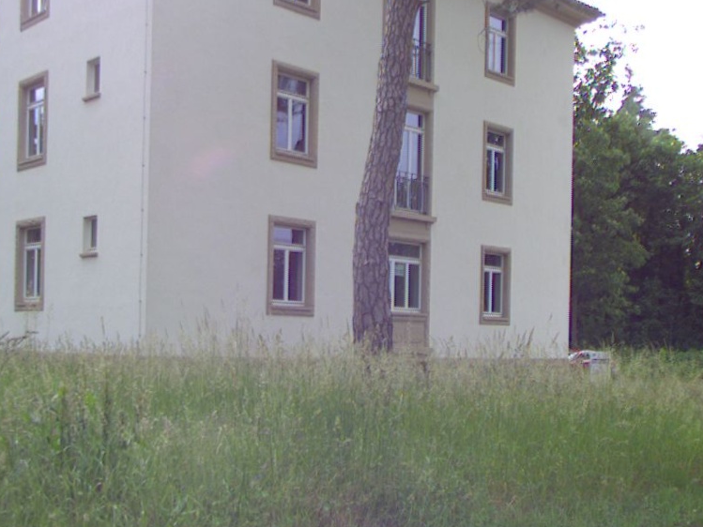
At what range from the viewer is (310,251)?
897 inches

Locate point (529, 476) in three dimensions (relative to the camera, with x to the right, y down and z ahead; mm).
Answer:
(1239, 1450, 6643)

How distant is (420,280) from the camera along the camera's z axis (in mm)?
26032

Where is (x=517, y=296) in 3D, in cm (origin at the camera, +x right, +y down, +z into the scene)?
(496, 103, 2910)

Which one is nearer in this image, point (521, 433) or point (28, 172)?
point (521, 433)

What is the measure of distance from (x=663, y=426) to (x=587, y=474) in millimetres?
1184

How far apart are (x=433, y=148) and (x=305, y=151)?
475 cm

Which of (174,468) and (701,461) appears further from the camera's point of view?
(701,461)

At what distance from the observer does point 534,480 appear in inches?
280

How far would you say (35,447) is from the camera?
4802 mm

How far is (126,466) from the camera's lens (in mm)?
4981

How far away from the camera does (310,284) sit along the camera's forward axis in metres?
22.7

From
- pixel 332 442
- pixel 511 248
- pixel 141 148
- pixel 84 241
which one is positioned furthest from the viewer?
pixel 511 248

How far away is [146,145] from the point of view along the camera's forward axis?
19.5 m

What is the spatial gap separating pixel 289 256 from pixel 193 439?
20238mm

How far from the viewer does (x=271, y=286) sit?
21.7m

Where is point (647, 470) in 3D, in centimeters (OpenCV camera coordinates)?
(233, 160, 761)

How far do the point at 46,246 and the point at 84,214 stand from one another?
186cm

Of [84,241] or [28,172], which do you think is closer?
[84,241]

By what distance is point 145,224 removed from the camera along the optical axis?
19.3m

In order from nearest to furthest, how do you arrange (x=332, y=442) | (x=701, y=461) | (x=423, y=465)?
1. (x=332, y=442)
2. (x=423, y=465)
3. (x=701, y=461)

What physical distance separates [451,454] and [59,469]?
3337 millimetres

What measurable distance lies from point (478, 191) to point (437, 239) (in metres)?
2.30
